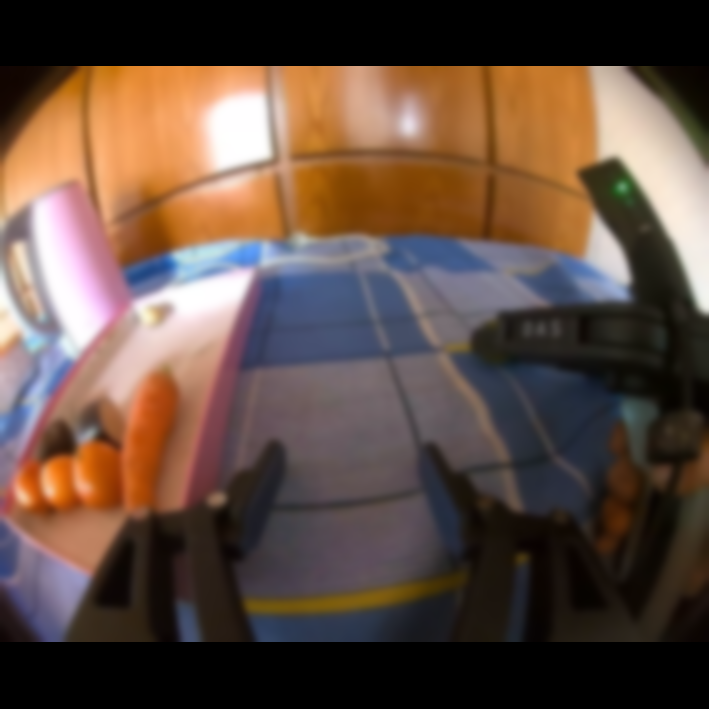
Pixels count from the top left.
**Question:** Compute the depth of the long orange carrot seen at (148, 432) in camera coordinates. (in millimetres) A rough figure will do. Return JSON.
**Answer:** {"value_mm": 112}

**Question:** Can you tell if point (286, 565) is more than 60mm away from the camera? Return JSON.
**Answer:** {"value": true}

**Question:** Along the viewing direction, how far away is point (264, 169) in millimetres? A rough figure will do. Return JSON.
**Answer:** {"value_mm": 330}

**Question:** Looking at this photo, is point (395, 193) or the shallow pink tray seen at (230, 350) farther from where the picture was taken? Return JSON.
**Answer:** {"value": "point (395, 193)"}

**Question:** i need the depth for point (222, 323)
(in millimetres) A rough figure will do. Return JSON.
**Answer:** {"value_mm": 232}

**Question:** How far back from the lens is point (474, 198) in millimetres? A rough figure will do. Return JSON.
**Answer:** {"value_mm": 401}

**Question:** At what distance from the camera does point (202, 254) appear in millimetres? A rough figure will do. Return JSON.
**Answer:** {"value_mm": 380}

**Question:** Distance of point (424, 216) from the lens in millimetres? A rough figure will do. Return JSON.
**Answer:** {"value_mm": 422}

